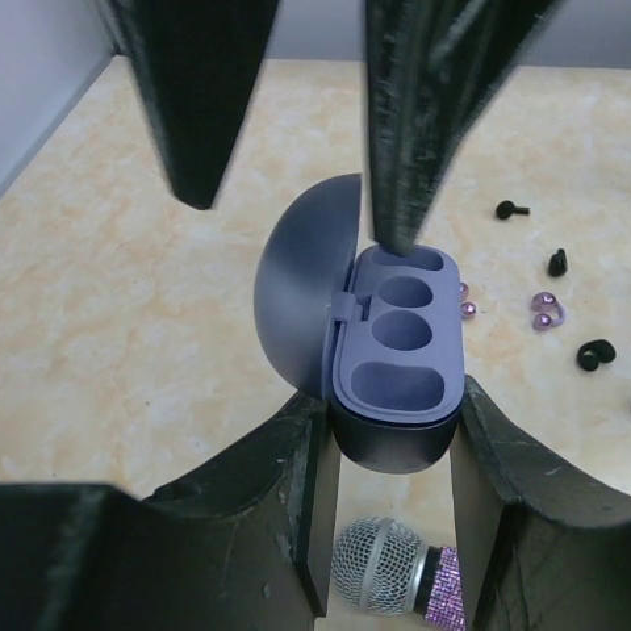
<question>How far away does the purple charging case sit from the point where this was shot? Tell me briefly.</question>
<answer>0.122 m or so.</answer>
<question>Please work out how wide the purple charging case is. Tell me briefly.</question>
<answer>Just about 0.057 m.</answer>
